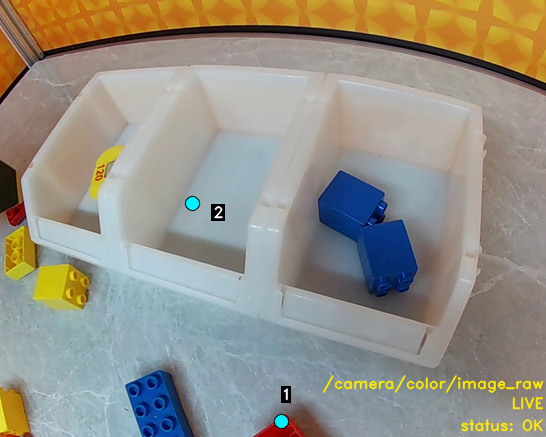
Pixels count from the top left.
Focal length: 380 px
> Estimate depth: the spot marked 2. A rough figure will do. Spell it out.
thirty-three centimetres
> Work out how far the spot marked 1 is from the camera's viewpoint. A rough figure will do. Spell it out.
twenty-one centimetres
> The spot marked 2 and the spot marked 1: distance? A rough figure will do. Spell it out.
nineteen centimetres
